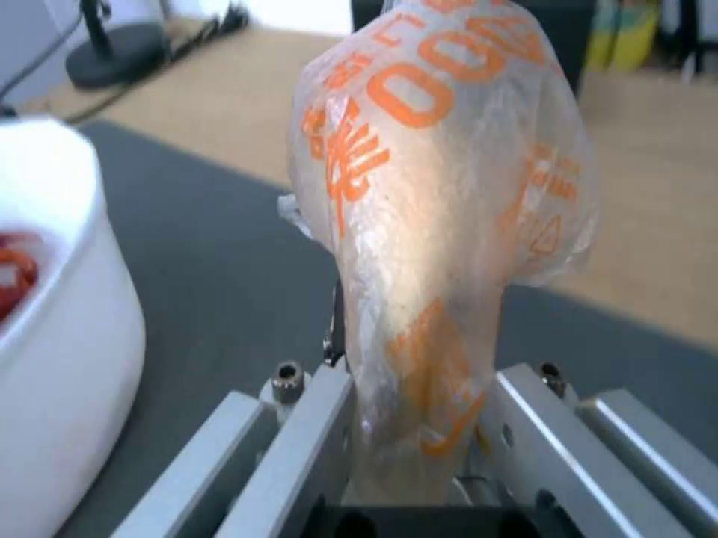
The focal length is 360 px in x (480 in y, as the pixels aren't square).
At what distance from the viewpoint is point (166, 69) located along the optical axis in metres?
0.510

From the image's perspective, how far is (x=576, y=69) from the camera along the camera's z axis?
0.998 ft

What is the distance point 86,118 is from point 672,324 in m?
0.593

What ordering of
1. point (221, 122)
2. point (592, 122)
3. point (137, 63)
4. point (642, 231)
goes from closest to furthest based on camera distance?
point (642, 231)
point (592, 122)
point (221, 122)
point (137, 63)

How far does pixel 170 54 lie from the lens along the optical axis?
53.3cm

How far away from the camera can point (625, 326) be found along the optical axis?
0.203 meters

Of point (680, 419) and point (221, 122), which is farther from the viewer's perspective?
point (221, 122)

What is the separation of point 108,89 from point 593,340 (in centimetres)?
60.0

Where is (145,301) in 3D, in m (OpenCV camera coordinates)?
(-0.156, 0.017, 0.263)

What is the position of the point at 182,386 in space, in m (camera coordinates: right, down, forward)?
(-0.108, 0.054, 0.222)

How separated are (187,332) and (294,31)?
0.414m

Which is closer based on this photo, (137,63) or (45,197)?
(45,197)

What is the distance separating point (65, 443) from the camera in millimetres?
178

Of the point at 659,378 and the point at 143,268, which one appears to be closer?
the point at 659,378

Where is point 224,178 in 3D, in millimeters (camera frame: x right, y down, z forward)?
(-124, -63, 335)

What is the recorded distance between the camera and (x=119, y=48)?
0.522 meters

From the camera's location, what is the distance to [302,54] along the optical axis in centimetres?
48.2

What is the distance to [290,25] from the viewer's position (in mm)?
562

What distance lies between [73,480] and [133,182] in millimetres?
232

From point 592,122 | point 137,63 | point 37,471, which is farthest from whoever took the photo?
point 137,63

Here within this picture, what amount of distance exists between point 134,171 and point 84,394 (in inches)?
9.25

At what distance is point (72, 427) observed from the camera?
0.180 m

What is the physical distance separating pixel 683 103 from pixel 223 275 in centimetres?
40.7
